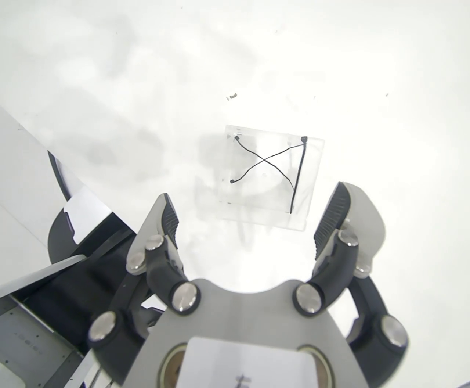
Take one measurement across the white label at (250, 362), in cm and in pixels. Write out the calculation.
Actual size ≈ 3.7 cm
Edge pixels: (183, 362), (314, 362)
Size in the image = 314 - 183 = 131 px
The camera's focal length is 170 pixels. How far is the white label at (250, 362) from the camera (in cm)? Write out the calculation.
Depth = focal length · actual size / size in the image = 170 · 3.7 / 131 = 4.8 cm
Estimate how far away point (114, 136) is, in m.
0.196
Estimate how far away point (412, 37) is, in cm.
16.6
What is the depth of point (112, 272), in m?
0.464
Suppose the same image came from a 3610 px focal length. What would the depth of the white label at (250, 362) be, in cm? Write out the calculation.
Depth = focal length · actual size / size in the image = 3610 · 3.7 / 131 = 102.0 cm
